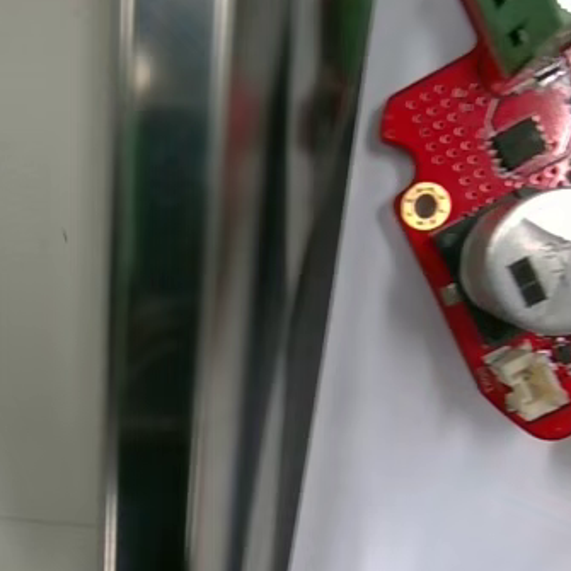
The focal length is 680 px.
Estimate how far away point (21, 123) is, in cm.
9.4
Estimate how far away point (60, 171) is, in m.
0.096
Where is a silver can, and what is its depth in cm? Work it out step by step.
Position in the image: (556, 263)
Edge pixels: (539, 192), (560, 336)
Apparent span = √((560 − 539)² + (336 − 192)²) = 146 px
Actual span ≈ 1.6 cm
Distance = focal length × actual span / apparent span = 680 × 1.6 / 146 = 7.5 cm
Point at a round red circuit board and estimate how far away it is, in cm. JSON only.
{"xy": [461, 121], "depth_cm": 8.4}
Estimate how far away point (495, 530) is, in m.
0.108
